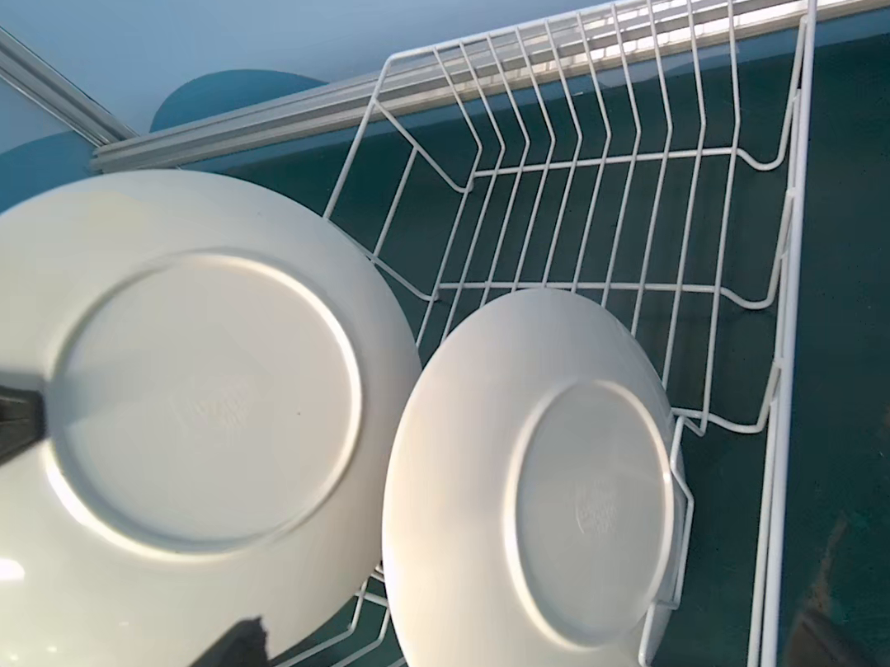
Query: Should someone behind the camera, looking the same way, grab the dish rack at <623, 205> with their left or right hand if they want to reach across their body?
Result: Left.
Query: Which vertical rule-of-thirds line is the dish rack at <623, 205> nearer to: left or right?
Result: Right.
